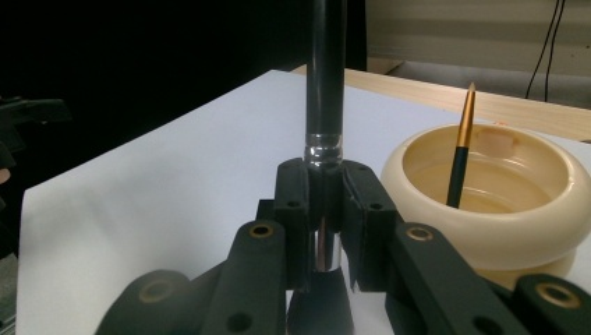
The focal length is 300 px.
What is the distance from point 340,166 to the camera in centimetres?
8.7

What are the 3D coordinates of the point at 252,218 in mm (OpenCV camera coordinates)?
(-43, 54, 313)

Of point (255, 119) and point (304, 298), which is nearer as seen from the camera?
point (304, 298)

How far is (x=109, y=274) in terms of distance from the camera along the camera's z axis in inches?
11.59

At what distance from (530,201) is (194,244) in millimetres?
276

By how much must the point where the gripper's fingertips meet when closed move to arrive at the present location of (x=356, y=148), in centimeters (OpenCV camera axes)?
(6.5, -2.8, 25.6)

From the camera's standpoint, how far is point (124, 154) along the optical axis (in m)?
0.496

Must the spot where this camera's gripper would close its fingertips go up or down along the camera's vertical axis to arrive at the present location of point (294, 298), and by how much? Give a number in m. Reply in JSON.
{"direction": "down", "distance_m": 0.030}

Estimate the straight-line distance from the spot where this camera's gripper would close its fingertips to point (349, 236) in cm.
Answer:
3.3

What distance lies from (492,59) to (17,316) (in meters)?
1.616

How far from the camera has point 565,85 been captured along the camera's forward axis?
3.926 ft

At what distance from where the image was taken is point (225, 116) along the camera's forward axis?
0.527 meters

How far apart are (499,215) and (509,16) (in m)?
1.417

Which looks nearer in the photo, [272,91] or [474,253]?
[474,253]

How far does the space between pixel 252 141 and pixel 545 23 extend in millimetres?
1286

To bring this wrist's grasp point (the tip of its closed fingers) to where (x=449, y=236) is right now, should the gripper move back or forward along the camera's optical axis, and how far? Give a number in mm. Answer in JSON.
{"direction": "forward", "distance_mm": 32}

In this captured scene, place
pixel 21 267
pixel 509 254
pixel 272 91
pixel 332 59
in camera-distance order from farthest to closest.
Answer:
1. pixel 272 91
2. pixel 21 267
3. pixel 509 254
4. pixel 332 59

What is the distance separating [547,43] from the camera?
1128mm

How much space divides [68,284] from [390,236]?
0.347 meters

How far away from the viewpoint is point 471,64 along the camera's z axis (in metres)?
1.370

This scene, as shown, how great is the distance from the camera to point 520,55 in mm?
1212

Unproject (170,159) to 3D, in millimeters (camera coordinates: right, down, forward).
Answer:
(-184, -10, 448)

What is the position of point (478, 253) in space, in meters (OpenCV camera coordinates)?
(0.085, 0.040, 0.140)

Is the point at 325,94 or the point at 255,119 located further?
the point at 255,119

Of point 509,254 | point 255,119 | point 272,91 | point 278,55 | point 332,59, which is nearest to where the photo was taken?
point 332,59

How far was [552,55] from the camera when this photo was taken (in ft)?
3.752

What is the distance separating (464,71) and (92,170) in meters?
1.772
